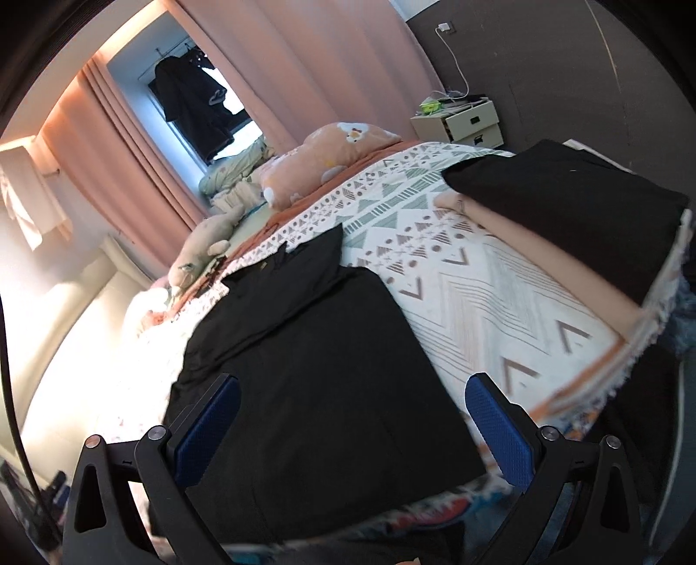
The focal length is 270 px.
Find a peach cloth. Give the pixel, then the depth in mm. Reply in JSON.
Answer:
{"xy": [565, 267], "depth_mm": 246}

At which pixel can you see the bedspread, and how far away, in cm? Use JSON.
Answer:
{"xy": [478, 296], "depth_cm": 30.6}

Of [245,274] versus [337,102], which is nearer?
[245,274]

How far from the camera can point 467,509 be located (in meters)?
0.175

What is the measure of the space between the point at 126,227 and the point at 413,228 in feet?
6.554

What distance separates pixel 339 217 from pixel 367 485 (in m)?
0.678

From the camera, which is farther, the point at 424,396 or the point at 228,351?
the point at 228,351

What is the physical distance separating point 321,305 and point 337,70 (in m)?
1.657

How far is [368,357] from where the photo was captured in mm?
328

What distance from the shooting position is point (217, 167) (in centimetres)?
171.1

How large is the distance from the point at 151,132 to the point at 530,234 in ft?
7.036

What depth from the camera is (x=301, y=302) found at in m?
0.500

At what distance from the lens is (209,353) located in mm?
572

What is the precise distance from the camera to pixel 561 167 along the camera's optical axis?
28.0 centimetres

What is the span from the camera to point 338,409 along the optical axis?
0.296m

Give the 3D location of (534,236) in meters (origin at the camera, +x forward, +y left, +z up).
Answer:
(0.285, -0.238, 0.082)

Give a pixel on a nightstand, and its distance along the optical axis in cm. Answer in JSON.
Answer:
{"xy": [469, 121], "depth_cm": 120.4}

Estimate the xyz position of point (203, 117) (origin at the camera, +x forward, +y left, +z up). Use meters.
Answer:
(1.454, 1.131, 1.375)

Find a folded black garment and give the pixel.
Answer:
[579, 208]

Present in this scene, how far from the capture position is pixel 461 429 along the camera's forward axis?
0.213 meters
